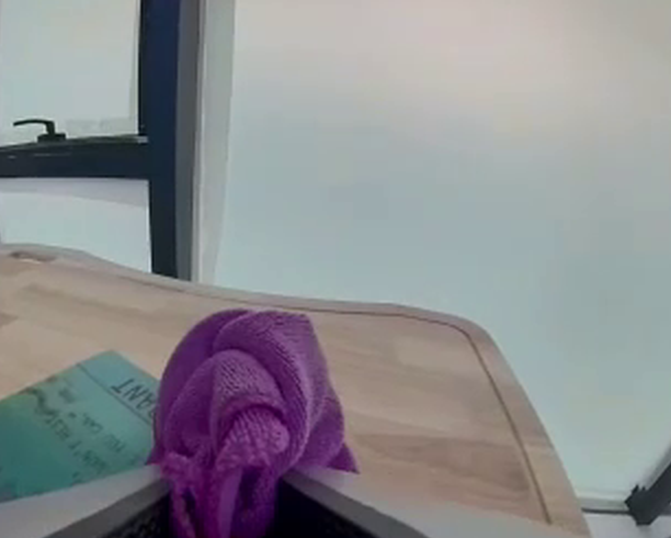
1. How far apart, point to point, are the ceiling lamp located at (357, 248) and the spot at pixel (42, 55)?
Not visible.
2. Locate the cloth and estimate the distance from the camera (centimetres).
(237, 409), 8.4 cm
